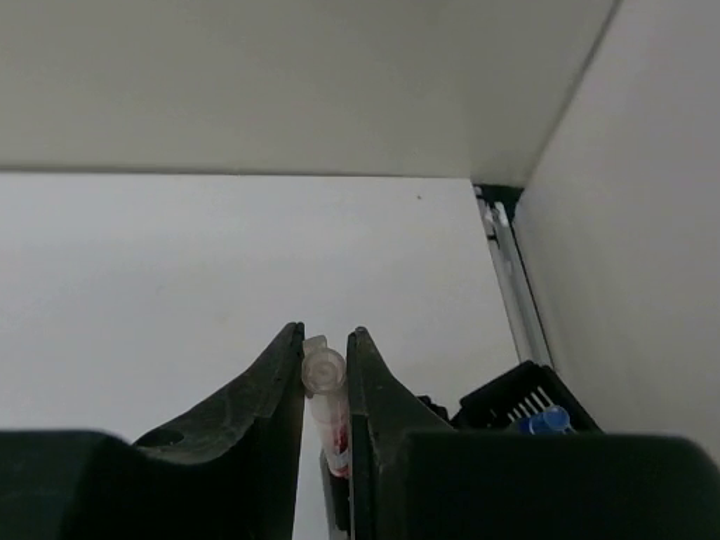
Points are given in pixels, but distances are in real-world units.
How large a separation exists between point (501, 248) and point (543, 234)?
0.06 meters

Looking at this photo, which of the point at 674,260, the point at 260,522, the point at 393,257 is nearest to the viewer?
the point at 260,522

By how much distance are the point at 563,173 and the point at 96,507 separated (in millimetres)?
591

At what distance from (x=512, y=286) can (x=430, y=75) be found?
0.26 meters

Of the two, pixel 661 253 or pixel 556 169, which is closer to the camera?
pixel 661 253

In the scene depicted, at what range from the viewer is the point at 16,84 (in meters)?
0.48

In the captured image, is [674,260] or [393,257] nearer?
[674,260]

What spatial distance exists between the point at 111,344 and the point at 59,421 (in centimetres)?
7.5

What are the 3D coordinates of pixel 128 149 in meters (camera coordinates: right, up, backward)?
(-0.238, 0.124, -0.559)

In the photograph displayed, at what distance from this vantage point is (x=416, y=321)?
21.10 inches

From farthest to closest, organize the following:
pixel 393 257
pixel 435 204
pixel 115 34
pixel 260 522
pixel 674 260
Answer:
pixel 435 204 > pixel 393 257 > pixel 115 34 > pixel 674 260 > pixel 260 522

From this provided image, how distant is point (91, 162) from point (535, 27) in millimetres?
453

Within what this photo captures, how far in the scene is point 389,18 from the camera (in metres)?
0.46

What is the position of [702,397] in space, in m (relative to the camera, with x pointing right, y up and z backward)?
(0.237, -0.089, -0.383)

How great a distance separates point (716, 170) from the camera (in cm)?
36.8

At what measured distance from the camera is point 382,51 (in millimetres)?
484

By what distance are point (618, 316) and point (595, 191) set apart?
11.7 centimetres

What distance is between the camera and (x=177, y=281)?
526 mm

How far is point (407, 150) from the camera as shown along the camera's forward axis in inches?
23.48

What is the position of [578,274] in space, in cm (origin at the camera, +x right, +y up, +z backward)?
(21.4, -0.4, -54.3)

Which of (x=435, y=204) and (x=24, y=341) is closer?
(x=24, y=341)

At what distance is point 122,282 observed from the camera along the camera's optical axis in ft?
1.70

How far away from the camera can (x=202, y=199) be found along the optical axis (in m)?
0.58
